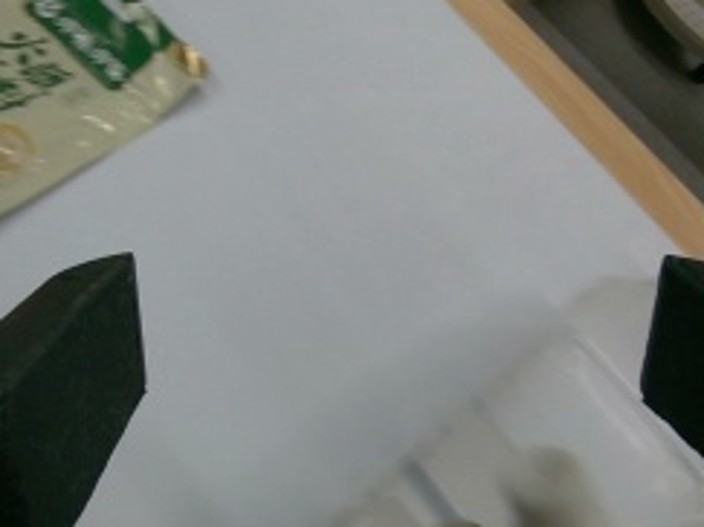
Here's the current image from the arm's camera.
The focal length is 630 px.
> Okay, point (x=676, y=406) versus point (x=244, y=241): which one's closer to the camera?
point (x=676, y=406)
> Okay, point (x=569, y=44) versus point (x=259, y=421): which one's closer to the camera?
point (x=259, y=421)
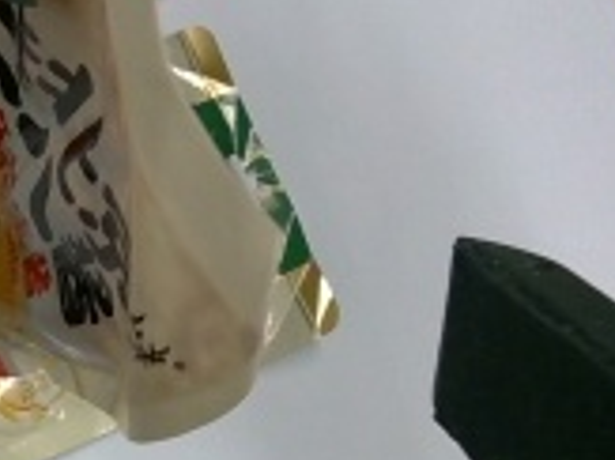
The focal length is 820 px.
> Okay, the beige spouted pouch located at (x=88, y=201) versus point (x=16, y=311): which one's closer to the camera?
the beige spouted pouch located at (x=88, y=201)
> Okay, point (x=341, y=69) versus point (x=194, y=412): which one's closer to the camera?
point (x=194, y=412)
